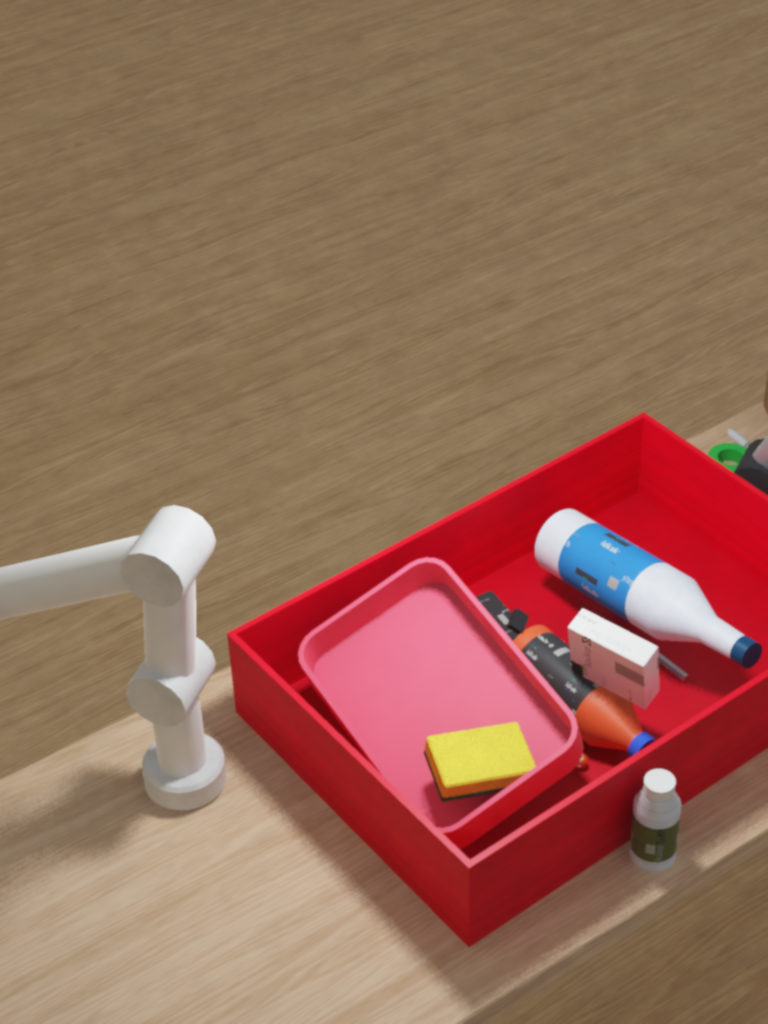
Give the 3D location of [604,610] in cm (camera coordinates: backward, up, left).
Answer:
(-216.4, -11.3, -25.3)

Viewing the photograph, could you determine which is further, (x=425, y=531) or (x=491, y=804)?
(x=425, y=531)

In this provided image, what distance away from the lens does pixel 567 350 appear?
3.707 meters

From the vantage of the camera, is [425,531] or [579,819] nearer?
[579,819]

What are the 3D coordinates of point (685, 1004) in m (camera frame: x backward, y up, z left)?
(-2.550, -0.665, -0.407)

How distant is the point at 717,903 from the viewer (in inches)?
105.39

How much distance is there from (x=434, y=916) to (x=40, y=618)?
147.5cm

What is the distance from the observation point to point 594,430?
11.518 feet

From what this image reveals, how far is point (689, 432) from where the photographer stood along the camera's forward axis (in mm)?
3498

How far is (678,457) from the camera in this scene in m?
2.225

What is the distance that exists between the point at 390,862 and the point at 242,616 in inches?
51.32

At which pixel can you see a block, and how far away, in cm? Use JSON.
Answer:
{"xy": [517, 621], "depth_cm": 204.3}

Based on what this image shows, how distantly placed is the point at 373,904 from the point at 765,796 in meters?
0.425

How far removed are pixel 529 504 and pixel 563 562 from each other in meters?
0.110

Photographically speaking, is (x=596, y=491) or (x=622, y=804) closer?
(x=622, y=804)

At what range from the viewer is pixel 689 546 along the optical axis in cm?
224.4

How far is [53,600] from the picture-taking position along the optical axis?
182.1cm

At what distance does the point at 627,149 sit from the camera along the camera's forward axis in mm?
4295

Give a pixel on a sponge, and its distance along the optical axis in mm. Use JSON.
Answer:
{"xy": [477, 760], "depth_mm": 1890}
